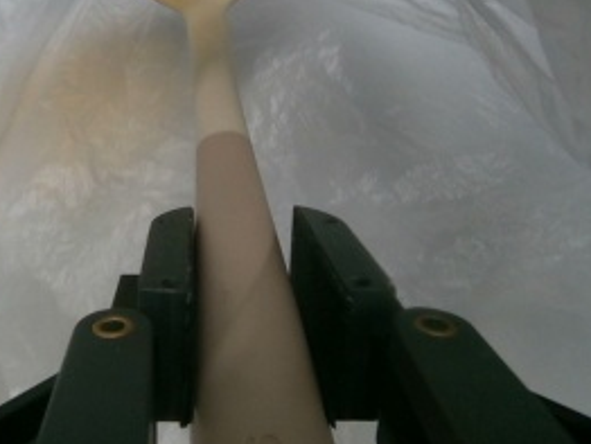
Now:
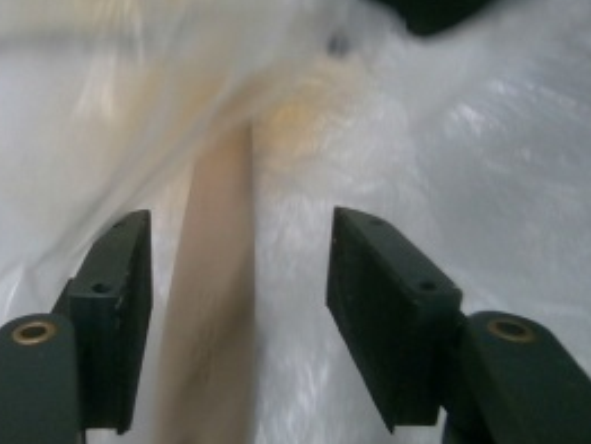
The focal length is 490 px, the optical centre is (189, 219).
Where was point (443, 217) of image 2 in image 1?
[299, 189]
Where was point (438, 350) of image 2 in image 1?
on the gripper
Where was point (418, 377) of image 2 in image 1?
on the gripper
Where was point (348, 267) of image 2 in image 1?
on the gripper
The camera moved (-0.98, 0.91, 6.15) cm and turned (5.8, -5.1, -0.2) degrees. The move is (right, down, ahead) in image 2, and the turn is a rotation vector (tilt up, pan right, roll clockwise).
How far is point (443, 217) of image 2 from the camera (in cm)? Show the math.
In image 1: (299, 189)
Lens distortion: small
Corrected for the turn = (299, 189) rotated by (-5.8, 5.1, 0.2) degrees = (346, 239)
Parallax in x = 346 - 443 = -97 px
Pixels from centre = 346 - 189 = 157 px
Depth = (focal length × move right - pixels from centre × move ahead) / parallax = (490 × (-0.98) - 157 × 6.15) / (-97) = (-480.2 - 965.55) / (-97) = -1445.75 / (-97) = 14.9 cm
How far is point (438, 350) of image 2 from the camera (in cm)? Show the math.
In image 1: it moves with the camera, so can't triangulate
Depth ≈ 6.9 cm
